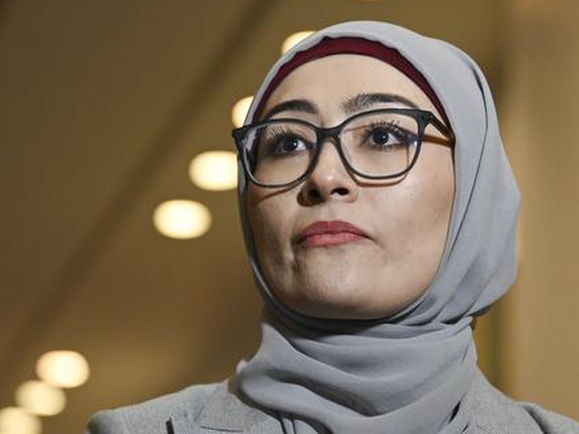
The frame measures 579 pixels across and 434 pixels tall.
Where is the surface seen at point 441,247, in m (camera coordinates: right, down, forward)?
(0.13, 0.03, 1.47)

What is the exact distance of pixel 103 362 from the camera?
2333 millimetres

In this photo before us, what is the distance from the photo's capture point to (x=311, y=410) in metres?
1.42

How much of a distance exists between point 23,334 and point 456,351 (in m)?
1.35

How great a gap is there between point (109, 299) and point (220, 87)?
378 millimetres

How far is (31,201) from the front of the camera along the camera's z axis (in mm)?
2876

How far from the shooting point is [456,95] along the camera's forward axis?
1510 millimetres

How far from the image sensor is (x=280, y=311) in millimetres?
1479

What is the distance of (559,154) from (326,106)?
6.50ft

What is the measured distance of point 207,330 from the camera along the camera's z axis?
243cm

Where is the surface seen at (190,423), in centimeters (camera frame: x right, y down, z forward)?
(-9, 18, 147)

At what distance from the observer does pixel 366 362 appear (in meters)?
1.42

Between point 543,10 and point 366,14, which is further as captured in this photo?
point 543,10

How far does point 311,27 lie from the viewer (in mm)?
2387

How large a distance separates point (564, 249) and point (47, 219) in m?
1.09

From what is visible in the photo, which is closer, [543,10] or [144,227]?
[144,227]

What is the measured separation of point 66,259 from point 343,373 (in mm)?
1476

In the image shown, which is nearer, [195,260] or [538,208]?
[195,260]

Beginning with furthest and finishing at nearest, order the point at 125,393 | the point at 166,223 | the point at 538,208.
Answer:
the point at 538,208 > the point at 166,223 > the point at 125,393

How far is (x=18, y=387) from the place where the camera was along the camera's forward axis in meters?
2.48

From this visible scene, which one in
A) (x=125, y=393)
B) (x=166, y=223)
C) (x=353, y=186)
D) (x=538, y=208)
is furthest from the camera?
(x=538, y=208)

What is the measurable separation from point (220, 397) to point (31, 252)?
1.43m

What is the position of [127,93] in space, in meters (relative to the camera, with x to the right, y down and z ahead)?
(-0.28, -0.21, 2.91)
